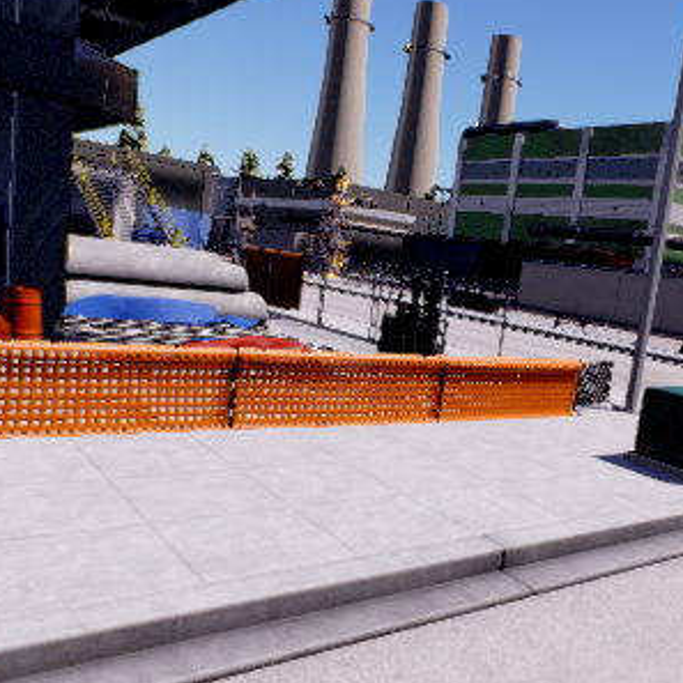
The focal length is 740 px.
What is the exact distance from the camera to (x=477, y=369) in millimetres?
11526

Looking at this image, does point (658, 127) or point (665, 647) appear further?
point (658, 127)

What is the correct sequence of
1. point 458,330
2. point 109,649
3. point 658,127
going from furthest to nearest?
point 658,127, point 458,330, point 109,649

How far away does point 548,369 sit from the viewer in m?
12.4

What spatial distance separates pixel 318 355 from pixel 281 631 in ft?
17.6

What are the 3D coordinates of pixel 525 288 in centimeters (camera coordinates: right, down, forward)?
(1094, -305, 4198)

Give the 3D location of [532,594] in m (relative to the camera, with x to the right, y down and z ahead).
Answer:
(1.62, 2.14, 5.90)

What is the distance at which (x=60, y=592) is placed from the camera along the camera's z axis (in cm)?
505

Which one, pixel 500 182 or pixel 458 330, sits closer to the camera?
pixel 458 330

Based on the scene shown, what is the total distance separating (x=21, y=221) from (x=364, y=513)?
11.4 metres

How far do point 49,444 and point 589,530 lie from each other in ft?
18.5

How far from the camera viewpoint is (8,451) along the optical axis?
799 cm

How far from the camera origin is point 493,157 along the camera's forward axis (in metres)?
67.6

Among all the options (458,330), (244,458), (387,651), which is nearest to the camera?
(387,651)

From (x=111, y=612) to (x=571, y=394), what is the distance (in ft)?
32.4

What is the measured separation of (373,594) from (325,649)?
2.45ft

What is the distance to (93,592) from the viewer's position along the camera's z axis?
199 inches

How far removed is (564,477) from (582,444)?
2099mm

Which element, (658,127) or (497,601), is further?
(658,127)

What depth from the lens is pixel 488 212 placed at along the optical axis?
2671 inches

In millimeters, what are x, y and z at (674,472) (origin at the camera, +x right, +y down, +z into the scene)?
(4506, 1768, 9166)

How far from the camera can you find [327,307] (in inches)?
1439

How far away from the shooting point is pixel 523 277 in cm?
4220
